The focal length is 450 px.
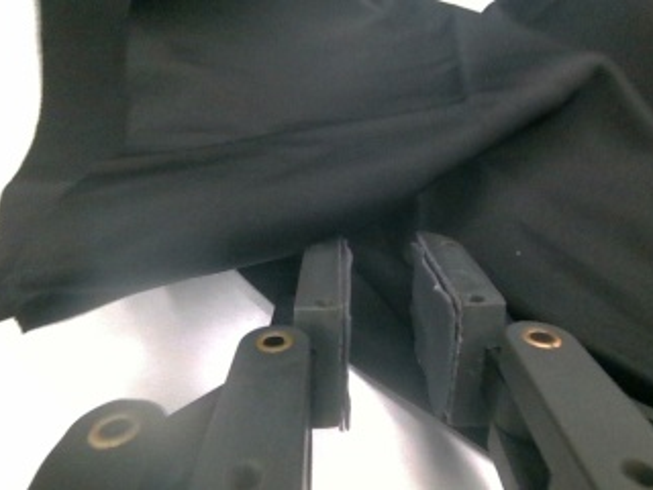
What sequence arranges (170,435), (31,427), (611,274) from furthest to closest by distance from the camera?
(611,274)
(31,427)
(170,435)

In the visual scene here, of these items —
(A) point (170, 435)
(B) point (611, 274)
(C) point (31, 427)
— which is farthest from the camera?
(B) point (611, 274)

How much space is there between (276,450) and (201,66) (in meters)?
0.178

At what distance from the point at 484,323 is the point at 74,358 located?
0.356 feet

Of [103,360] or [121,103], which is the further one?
[121,103]

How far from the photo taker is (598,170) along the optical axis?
16.8cm

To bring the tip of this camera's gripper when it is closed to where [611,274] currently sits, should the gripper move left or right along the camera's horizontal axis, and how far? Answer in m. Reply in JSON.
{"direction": "right", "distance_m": 0.087}

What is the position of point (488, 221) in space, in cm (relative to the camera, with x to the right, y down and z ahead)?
(6.2, -0.9, 16.6)

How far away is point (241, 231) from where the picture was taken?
144 mm

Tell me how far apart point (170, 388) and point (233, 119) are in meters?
0.108

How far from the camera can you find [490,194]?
0.565ft

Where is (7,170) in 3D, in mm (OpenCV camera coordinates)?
(-101, -24, 142)

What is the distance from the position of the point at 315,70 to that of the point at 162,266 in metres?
0.105

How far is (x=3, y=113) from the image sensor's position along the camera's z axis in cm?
16.0

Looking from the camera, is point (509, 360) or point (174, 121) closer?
point (509, 360)

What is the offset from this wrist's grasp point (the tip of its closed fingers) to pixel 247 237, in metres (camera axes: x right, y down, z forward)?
(-0.037, -0.009, 0.031)

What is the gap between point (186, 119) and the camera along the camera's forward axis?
17.8cm

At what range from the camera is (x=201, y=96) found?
0.183 metres

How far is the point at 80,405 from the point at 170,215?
63 mm

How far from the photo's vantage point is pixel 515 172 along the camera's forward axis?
175mm

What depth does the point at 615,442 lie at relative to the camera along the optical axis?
51 mm

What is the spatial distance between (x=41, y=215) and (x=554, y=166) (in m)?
0.189

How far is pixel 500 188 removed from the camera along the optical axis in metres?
0.173

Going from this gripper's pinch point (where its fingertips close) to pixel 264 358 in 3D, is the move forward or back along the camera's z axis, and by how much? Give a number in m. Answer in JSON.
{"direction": "back", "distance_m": 0.043}

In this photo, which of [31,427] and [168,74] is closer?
[31,427]

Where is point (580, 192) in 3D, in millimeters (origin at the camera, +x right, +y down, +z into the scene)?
(98, -20, 166)

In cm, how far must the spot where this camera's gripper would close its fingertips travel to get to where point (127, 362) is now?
7.2
